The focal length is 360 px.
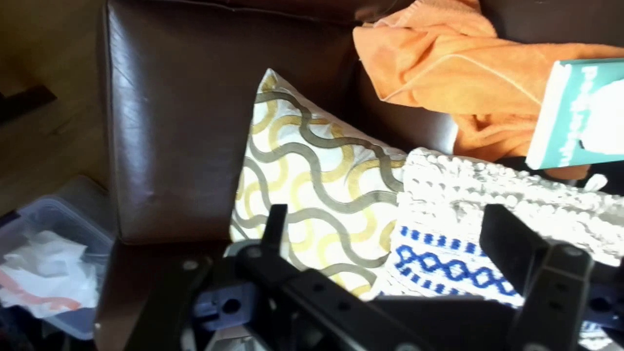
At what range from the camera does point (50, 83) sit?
3.497ft

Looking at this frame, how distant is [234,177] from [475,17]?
56.7 cm

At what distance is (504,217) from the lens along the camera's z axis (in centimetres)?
14.2

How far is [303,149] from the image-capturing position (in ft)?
2.205

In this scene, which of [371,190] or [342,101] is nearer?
[371,190]

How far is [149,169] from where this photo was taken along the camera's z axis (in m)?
0.779

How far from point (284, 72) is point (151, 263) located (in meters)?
0.538

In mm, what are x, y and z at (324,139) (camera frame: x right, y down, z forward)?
(19, -70, 669)

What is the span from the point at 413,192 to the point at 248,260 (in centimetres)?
48.3

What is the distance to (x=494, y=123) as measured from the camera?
569mm

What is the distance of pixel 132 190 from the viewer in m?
0.796

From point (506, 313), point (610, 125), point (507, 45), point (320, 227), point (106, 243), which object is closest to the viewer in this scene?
point (506, 313)

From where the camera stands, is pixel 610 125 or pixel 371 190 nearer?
pixel 610 125

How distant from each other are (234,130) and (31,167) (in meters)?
0.841

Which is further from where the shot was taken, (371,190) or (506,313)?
(371,190)

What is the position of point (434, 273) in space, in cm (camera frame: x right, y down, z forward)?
(19.3, 15.6, 57.6)

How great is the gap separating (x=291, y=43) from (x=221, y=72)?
6.30 inches

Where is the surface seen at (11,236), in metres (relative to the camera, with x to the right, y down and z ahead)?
(-0.844, 0.167, 0.999)

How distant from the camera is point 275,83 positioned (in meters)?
0.744

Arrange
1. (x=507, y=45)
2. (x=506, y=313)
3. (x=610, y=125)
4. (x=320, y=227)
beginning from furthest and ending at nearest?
(x=320, y=227) > (x=507, y=45) > (x=610, y=125) > (x=506, y=313)

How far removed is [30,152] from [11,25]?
0.380 meters

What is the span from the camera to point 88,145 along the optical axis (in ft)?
3.854

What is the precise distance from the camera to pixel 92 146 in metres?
1.181
